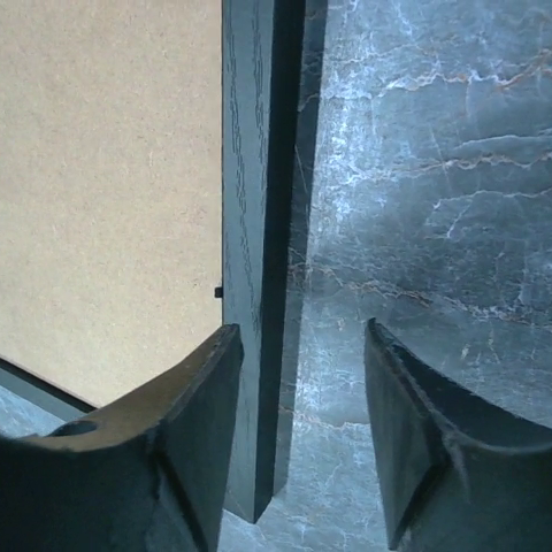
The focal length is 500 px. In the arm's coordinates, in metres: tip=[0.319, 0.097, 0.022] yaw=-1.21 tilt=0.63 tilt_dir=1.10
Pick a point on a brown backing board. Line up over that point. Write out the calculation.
Brown backing board: pixel (23, 114)
Going straight down, the gripper lands at: (324, 310)
Offset right in the picture ~ -0.114 m
Offset up in the picture ~ 0.057 m
Picture right, in the arm's axes = (cos(yaw), sin(yaw)) = (cos(-1.21), sin(-1.21)) = (0.353, -0.936)
Picture up, in the arm's axes = (-sin(yaw), cos(yaw)) = (0.936, 0.353)
Move = offset right * picture right + offset up * picture up = -0.114 * (0.353, -0.936) + 0.057 * (0.936, 0.353) = (0.013, 0.127) m
Goal = tip + move = (0.319, 0.097) + (0.013, 0.127) = (0.332, 0.224) m
Distance to move = sqrt(0.013**2 + 0.127**2) = 0.128 m
Already lined up (within 0.02 m)? 0.128 >= 0.02, so no
